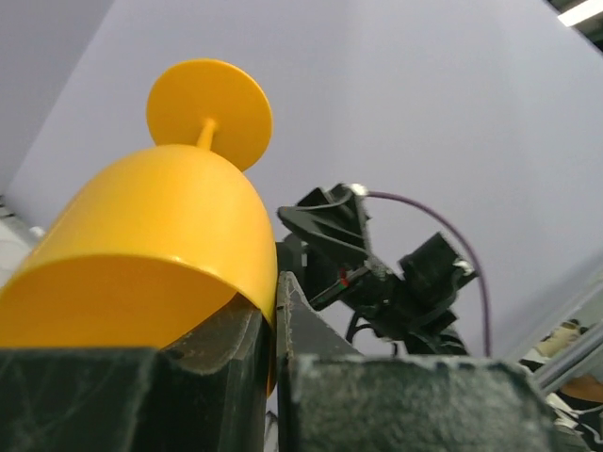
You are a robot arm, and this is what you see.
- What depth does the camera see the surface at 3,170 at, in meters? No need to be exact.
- approximately 0.81 meters
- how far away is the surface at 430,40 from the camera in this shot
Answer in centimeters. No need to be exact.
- approximately 70 centimeters
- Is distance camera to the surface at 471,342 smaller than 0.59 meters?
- nope
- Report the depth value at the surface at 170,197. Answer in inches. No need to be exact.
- approximately 5 inches
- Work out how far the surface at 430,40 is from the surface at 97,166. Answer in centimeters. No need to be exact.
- approximately 67 centimeters
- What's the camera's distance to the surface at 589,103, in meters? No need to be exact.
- approximately 0.70 meters
